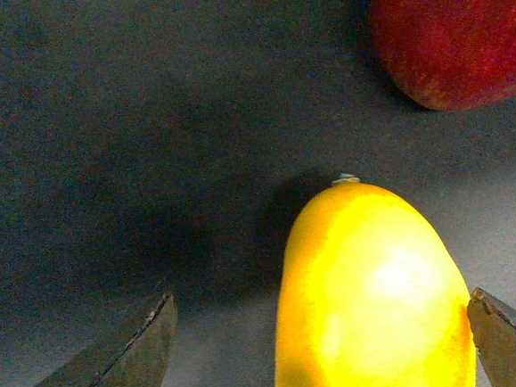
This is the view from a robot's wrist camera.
EE vertical move in image to aim at the dark red fruit near x=463, y=45:
Up.
the dark red fruit near x=463, y=45 depth along approach from the gripper tips:
43 mm.
the yellow mango near x=374, y=312 from gripper fingertips:
19 mm.
required lateral move for the dark red fruit near x=463, y=45:
Right.
